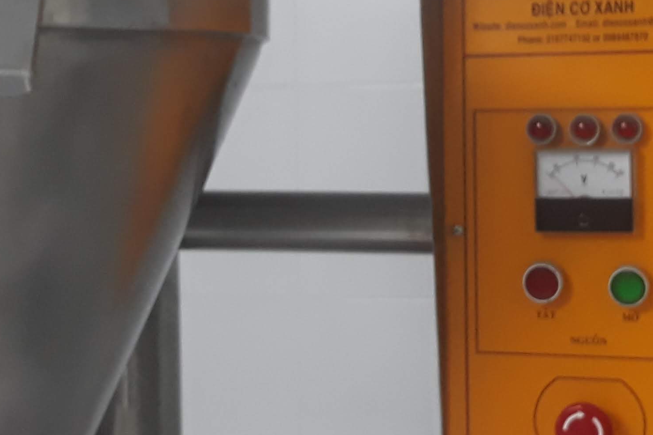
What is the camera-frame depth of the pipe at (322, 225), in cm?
113.1
